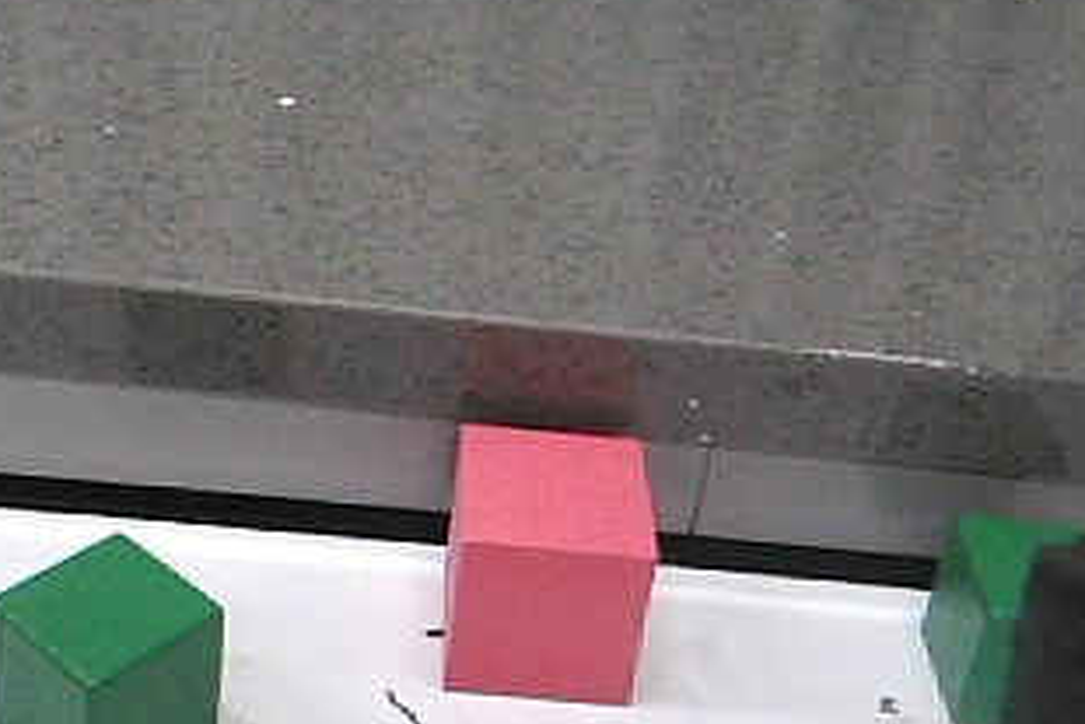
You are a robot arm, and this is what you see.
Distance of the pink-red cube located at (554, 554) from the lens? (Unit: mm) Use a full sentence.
The camera sees the pink-red cube located at (554, 554) at a depth of 505 mm.
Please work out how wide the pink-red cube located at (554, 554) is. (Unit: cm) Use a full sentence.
From the image, the width of the pink-red cube located at (554, 554) is estimated at 6.0 cm.
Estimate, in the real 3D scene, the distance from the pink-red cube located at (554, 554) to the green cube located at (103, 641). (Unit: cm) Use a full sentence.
Going straight from the pink-red cube located at (554, 554) to the green cube located at (103, 641) covers 13.2 cm.
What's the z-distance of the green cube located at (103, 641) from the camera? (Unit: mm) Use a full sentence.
The green cube located at (103, 641) appears at a camera distance of 469 mm.
